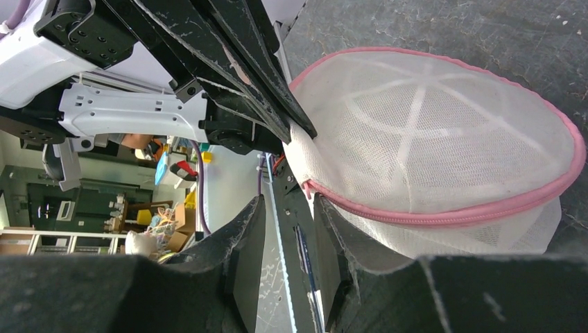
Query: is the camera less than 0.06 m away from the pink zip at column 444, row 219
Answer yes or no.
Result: No.
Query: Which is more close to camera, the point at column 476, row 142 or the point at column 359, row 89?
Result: point at column 476, row 142
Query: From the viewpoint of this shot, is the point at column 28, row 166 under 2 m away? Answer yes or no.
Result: No.
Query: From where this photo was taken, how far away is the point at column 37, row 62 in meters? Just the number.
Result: 0.283
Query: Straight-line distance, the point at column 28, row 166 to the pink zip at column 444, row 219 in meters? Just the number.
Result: 5.384
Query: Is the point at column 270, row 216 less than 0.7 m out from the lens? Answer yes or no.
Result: Yes.
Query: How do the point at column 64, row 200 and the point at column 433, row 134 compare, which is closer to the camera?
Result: point at column 433, row 134
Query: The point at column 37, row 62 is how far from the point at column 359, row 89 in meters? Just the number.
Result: 0.307
